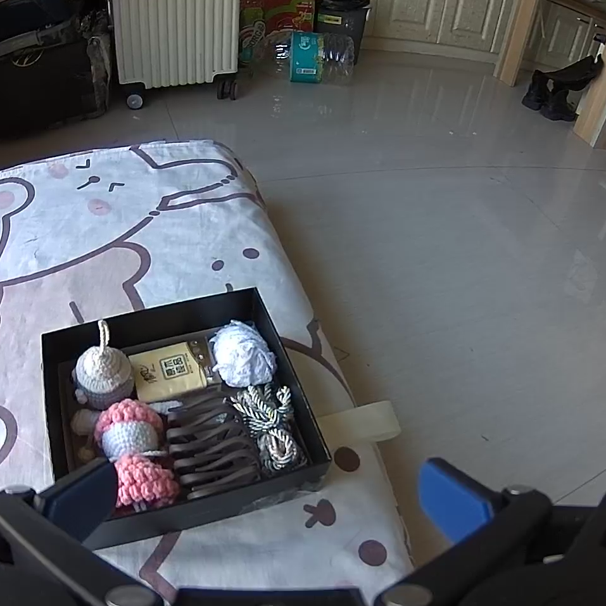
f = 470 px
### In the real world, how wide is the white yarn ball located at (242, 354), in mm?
To fit around the white yarn ball located at (242, 354), the fingers should spread 50 mm.

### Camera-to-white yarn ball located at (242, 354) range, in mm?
The range from the camera to the white yarn ball located at (242, 354) is 389 mm.

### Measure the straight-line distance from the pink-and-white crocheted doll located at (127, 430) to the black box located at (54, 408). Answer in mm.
The pink-and-white crocheted doll located at (127, 430) and the black box located at (54, 408) are 73 mm apart.

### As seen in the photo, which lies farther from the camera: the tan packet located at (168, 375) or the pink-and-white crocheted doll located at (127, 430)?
Comparing the pink-and-white crocheted doll located at (127, 430) and the tan packet located at (168, 375), the more distant object is the tan packet.

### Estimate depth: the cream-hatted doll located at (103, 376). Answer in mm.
The cream-hatted doll located at (103, 376) has a depth from the camera of 365 mm.

